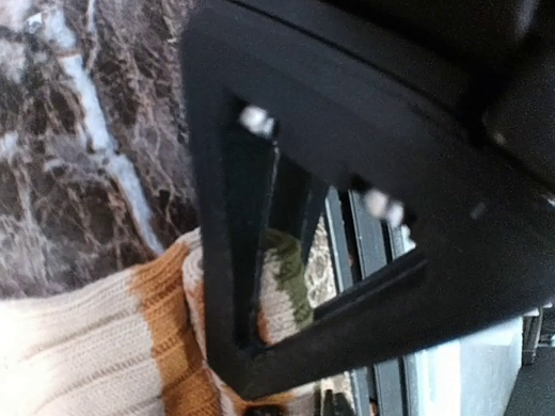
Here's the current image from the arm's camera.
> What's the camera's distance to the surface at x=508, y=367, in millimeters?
402
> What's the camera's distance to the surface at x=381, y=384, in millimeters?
154
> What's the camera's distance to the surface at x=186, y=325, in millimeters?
79
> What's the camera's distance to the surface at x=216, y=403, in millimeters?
79
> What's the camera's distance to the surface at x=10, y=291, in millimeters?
59
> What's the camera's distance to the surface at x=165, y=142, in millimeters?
90
